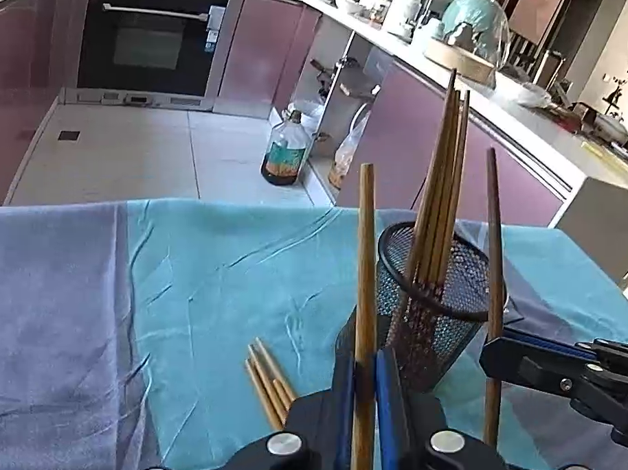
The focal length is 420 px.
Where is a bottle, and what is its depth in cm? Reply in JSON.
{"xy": [287, 149], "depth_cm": 176.4}
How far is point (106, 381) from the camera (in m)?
0.195
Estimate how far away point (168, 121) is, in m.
1.963
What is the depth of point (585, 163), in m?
0.789
